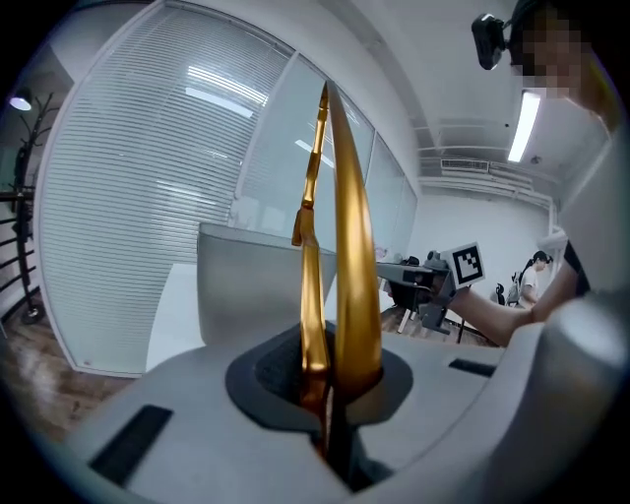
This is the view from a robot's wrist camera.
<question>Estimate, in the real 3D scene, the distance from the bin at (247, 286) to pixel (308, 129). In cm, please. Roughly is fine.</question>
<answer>105 cm</answer>
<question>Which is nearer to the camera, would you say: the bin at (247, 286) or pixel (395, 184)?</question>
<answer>the bin at (247, 286)</answer>
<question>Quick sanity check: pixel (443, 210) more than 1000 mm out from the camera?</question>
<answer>yes</answer>
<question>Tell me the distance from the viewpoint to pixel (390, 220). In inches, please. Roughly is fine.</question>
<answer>77 in</answer>
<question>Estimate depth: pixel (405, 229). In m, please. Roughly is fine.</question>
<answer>2.49 m</answer>
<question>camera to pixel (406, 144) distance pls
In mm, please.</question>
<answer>1895 mm</answer>
